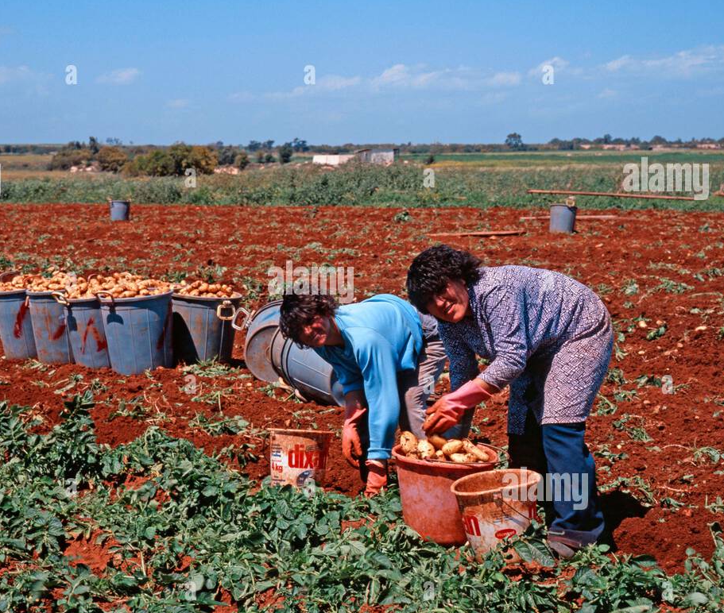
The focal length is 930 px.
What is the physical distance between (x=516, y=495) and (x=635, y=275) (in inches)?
376

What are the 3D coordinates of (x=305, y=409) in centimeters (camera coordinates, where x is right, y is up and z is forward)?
(-41, -75, 677)

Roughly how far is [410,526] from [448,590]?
629mm

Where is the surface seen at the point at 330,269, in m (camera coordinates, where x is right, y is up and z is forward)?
(-0.45, 0.52, 13.18)

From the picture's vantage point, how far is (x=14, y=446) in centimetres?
566

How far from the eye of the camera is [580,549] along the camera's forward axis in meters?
4.23

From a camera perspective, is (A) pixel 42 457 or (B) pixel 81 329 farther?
(B) pixel 81 329

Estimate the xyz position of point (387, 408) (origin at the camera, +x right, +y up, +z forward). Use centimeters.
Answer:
(12, -49, 451)

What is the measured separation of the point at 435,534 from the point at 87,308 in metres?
4.36

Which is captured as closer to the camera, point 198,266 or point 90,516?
point 90,516

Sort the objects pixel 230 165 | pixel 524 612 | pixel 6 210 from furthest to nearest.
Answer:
pixel 230 165 → pixel 6 210 → pixel 524 612

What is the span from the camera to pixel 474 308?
4.02m

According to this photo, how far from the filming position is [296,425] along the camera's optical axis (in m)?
6.38

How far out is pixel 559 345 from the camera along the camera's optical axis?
4186 mm

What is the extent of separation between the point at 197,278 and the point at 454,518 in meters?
8.44

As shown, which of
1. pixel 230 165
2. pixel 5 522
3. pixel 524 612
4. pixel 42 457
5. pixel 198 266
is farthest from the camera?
pixel 230 165

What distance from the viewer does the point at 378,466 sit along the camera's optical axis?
4.68m

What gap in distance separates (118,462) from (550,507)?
245 centimetres

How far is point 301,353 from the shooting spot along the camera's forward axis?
6868mm

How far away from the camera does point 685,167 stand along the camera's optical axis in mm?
37368

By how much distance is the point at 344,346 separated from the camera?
4.54 m

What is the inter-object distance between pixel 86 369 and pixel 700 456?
4.82m

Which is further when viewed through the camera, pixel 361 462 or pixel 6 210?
pixel 6 210
